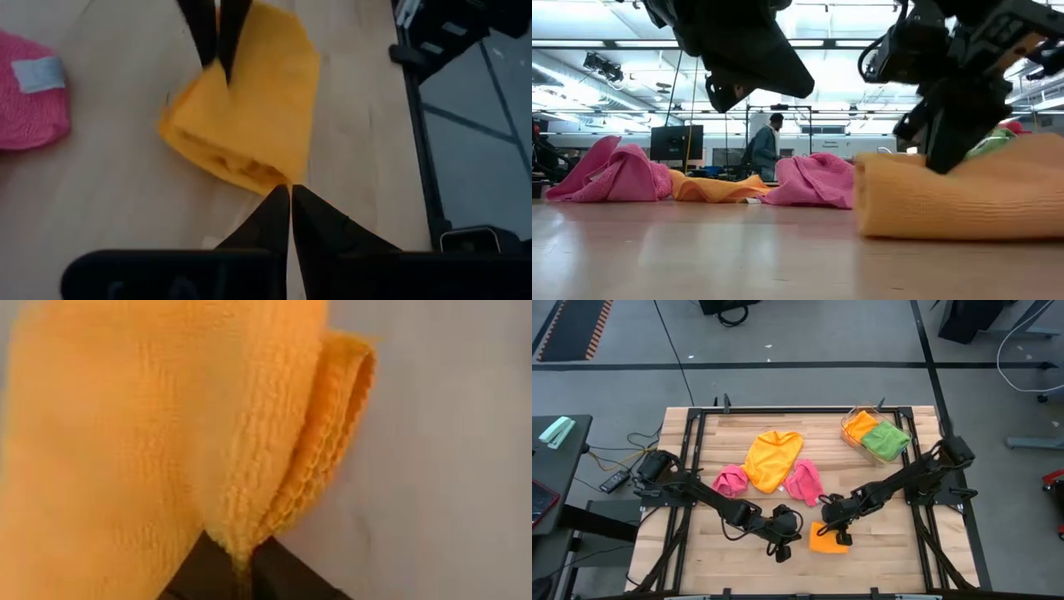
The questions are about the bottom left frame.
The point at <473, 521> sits 14 cm from the camera.
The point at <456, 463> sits 14 cm from the camera.
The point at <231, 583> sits 8 cm from the camera.
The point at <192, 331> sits 11 cm from the camera.
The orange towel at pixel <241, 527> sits 10 cm from the camera.
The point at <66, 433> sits 12 cm from the camera.
